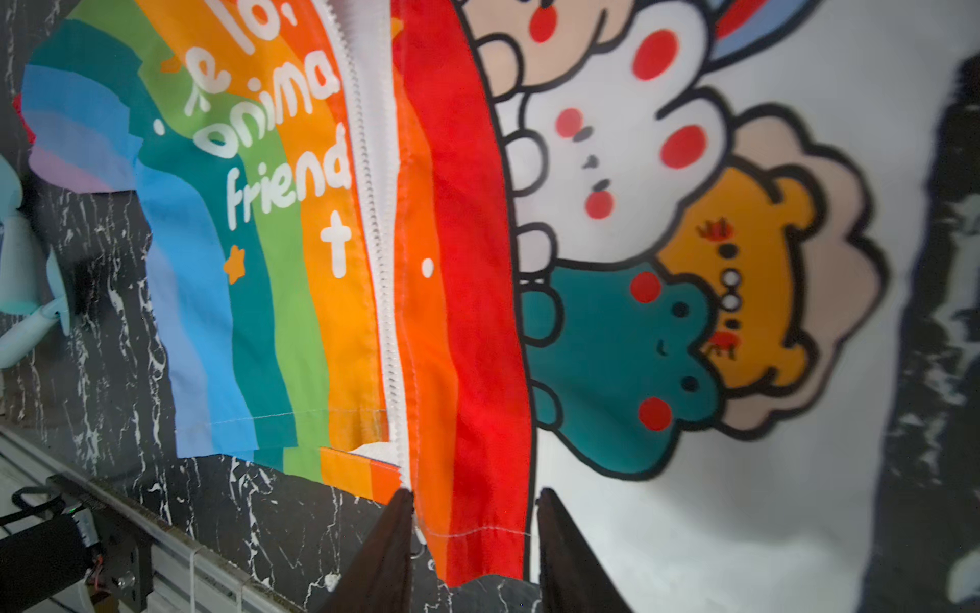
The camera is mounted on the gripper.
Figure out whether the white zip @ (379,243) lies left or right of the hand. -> left
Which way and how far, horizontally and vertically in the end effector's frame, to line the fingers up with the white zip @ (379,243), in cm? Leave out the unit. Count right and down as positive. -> -4.8, -4.1
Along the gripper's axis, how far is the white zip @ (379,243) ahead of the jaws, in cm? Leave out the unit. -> 9.7
